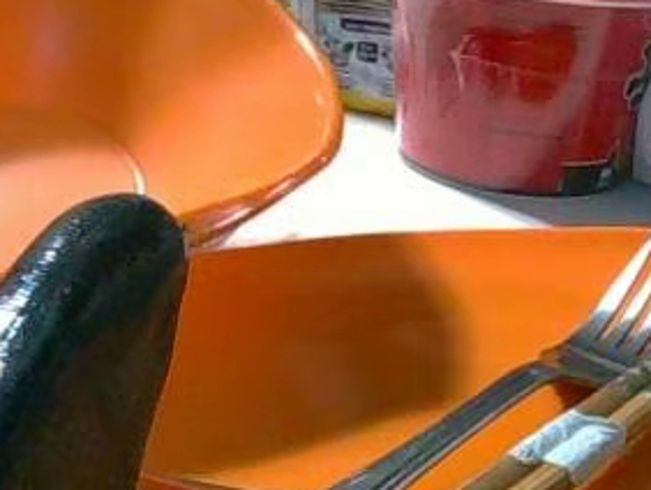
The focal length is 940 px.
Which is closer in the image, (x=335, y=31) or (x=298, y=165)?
(x=298, y=165)

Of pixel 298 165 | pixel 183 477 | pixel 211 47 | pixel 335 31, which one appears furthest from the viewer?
pixel 335 31

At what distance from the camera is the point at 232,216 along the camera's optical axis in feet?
0.685

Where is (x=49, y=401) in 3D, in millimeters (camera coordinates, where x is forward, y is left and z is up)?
(69, 19, -11)

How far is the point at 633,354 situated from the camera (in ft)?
0.732

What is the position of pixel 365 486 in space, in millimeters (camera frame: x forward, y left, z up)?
(169, -8, -43)

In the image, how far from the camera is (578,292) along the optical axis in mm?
261

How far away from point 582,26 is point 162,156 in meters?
0.162

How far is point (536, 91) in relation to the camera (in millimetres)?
354

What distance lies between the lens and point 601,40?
34.4 centimetres

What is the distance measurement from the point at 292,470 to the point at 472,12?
8.50 inches

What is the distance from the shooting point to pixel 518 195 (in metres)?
0.378

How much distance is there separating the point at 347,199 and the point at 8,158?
0.423ft

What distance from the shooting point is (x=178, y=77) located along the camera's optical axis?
0.312m

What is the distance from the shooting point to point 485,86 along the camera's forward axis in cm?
36.0

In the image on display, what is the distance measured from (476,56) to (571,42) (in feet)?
0.120

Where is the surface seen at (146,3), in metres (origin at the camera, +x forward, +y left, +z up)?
(0.322, 0.061, 0.083)

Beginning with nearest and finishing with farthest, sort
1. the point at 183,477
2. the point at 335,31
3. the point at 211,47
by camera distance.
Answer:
the point at 183,477 → the point at 211,47 → the point at 335,31

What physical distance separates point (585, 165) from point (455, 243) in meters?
0.114

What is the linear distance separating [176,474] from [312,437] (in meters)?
0.031

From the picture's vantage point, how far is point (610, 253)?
27.7 cm

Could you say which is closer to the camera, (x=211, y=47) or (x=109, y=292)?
(x=109, y=292)

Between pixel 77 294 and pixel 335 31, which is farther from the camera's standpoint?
pixel 335 31
